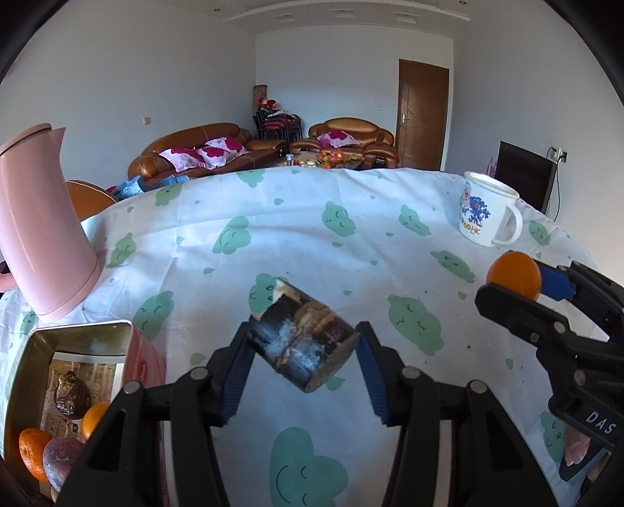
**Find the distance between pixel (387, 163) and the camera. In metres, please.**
Depth: 2.85 m.

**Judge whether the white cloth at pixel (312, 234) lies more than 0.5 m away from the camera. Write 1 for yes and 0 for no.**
0

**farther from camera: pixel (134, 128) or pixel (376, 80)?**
I think pixel (376, 80).

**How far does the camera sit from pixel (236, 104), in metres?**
I'd say 3.22 m.

